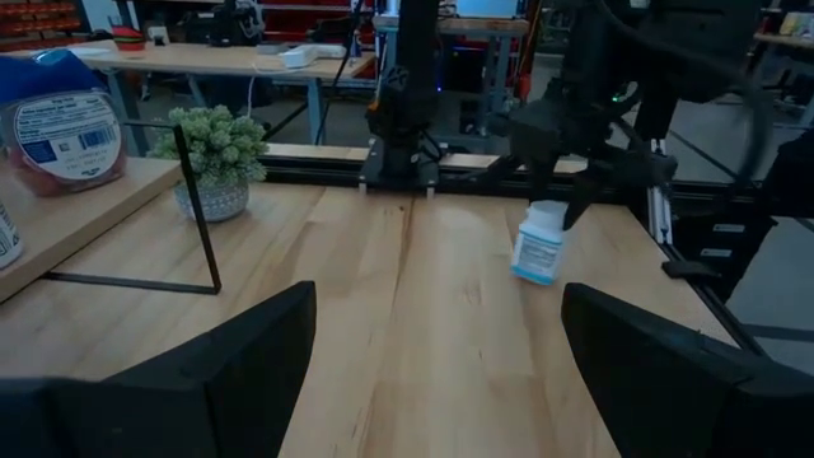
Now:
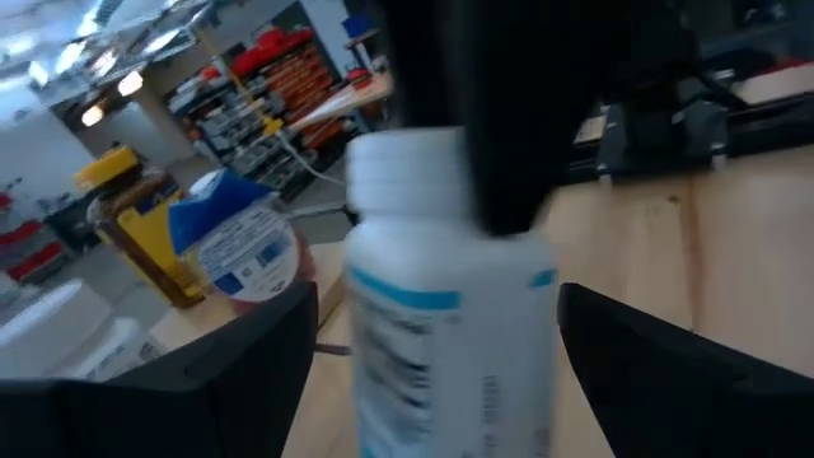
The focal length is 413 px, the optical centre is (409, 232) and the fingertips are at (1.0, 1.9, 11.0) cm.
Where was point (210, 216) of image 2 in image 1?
[46, 82]
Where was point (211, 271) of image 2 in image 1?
[25, 133]
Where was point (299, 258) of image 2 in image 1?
[117, 155]
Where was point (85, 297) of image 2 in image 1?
out of view
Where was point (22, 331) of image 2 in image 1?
out of view
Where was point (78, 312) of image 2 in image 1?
out of view
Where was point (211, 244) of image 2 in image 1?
[36, 108]
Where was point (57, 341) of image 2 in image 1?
out of view
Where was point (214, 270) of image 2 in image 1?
[29, 132]
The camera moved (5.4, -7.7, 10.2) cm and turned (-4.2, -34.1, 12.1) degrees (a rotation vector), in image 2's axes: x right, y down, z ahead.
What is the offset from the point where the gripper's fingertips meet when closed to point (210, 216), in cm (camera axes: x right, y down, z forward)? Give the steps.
Same point in image 1: (46, 82)
Lens distortion: small
Corrected for the turn = (46, 82) rotated by (4.2, 34.1, -12.1) degrees = (334, 129)
Shift in x = 334 - 210 = 124 px
Pixels from centre = 334 - 409 = -75 px
Depth = (focal length * move right - pixels from centre * move ahead) / shift = (413 * 5.4 - (-75) * 10.2) / 124 = (2230.2 - (-765)) / 124 = 2995.2 / 124 = 24.2 cm
Right of the camera = (x - centre x) * depth / focal length = (210 - 409) * 24.2 / 413 = -11.7 cm
Down from the camera = (y - centre y) * depth / focal length = (216 - 232) * 24.2 / 413 = -0.9 cm
Offset = (right, down, depth) - fingertips = (-11.7, -0.9, 24.2) - (1.0, 1.9, 11.0) = (-12.7, -2.8, 13.2) cm
Between the fingers? no
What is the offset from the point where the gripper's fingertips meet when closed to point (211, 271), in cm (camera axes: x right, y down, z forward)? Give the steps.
Same point in image 1: (25, 133)
Lens distortion: small
Corrected for the turn = (25, 133) rotated by (4.2, 34.1, -12.1) degrees = (331, 171)
Shift in x = 331 - 211 = 120 px
Pixels from centre = 331 - 409 = -78 px
Depth = (focal length * move right - pixels from centre * move ahead) / shift = (413 * 5.4 - (-78) * 10.2) / 120 = (2230.2 - (-795.6)) / 120 = 3025.8 / 120 = 25.2 cm
Right of the camera = (x - centre x) * depth / focal length = (211 - 409) * 25.2 / 413 = -12.1 cm
Down from the camera = (y - centre y) * depth / focal length = (271 - 232) * 25.2 / 413 = 2.4 cm
Offset = (right, down, depth) - fingertips = (-12.1, 2.4, 25.2) - (1.0, 1.9, 11.0) = (-13.1, 0.5, 14.2) cm
Between the fingers? no
